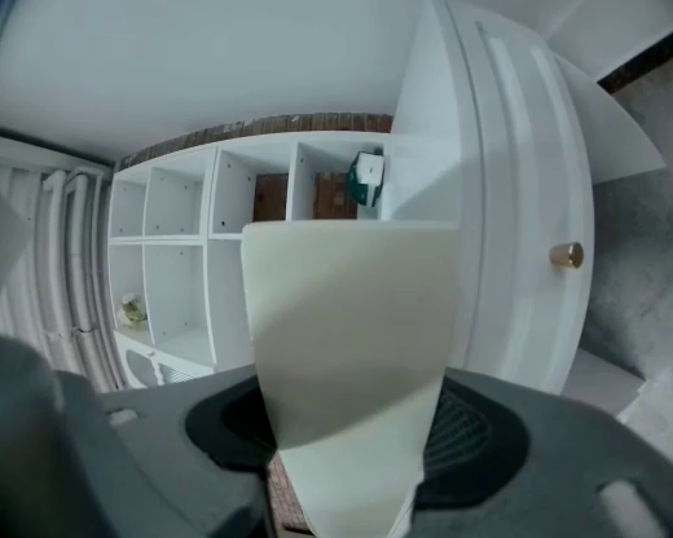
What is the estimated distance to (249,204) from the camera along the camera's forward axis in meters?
0.705

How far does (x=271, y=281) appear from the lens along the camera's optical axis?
2.72 inches

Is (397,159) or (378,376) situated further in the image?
(397,159)

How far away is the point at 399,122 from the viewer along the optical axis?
1.070ft

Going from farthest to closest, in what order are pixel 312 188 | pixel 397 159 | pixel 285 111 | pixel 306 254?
1. pixel 285 111
2. pixel 312 188
3. pixel 397 159
4. pixel 306 254

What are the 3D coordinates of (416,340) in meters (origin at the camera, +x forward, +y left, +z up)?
(0.070, -0.031, -0.028)

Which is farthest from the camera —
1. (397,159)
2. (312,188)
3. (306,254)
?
(312,188)

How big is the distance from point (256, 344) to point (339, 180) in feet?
2.665

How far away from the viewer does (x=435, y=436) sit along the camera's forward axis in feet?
0.258

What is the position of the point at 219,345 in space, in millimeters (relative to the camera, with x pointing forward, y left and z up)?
(589, 392, -257)

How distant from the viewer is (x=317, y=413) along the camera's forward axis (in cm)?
7.8

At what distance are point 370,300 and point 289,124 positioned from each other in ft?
3.321

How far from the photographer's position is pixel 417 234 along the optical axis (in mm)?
64

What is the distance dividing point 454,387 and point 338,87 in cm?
92.9

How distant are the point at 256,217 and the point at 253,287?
0.854 m

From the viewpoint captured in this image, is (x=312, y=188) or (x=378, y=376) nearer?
(x=378, y=376)

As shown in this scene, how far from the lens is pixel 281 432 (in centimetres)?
8.0

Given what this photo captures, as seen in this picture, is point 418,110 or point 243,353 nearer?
point 418,110

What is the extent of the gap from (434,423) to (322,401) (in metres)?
0.061

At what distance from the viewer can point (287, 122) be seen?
779 millimetres

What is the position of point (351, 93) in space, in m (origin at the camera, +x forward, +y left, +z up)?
(0.627, -0.048, 0.708)

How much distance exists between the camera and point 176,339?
27.31 inches

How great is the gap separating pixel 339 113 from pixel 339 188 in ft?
1.227
